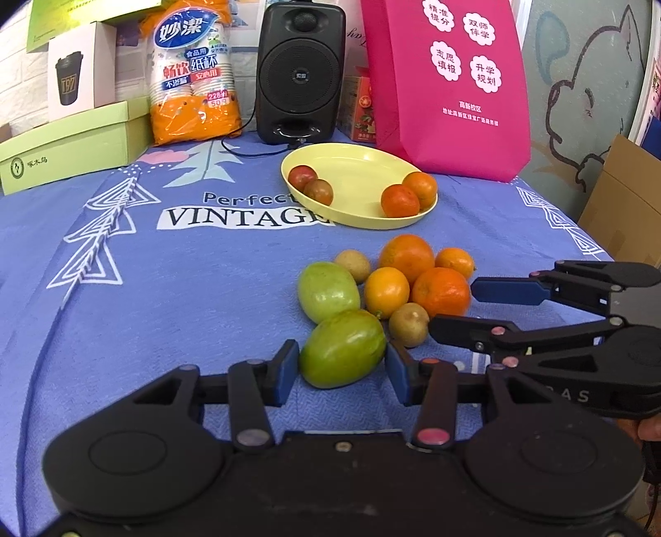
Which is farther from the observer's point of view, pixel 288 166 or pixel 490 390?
pixel 288 166

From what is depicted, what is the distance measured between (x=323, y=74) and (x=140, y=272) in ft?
1.204

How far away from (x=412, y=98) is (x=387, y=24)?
0.410ft

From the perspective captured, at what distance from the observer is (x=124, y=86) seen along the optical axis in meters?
0.375

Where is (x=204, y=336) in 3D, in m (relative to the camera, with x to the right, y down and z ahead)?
(-0.086, 0.040, 0.176)

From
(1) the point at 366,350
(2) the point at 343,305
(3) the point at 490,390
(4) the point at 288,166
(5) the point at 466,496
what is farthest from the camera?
(4) the point at 288,166

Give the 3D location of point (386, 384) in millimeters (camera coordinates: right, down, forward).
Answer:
(26, 64, 166)

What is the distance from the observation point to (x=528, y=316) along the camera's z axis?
221mm

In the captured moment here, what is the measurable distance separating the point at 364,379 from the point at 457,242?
0.649ft

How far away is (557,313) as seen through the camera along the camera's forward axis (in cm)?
22.7

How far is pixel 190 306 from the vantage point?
19.2cm

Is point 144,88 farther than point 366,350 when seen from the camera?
Yes

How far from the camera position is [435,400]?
0.246 feet

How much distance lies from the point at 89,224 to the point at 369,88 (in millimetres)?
436

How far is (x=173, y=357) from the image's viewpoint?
15.8 cm

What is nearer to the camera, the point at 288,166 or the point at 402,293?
the point at 402,293

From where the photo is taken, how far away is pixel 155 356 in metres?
0.155

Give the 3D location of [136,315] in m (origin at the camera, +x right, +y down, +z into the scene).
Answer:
(-0.140, 0.029, 0.175)

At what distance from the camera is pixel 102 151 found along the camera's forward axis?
31.1cm

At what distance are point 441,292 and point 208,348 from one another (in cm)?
15.1

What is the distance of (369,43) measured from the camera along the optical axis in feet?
1.290

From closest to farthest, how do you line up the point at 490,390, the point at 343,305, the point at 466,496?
the point at 466,496 < the point at 490,390 < the point at 343,305

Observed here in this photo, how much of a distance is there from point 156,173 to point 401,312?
356mm
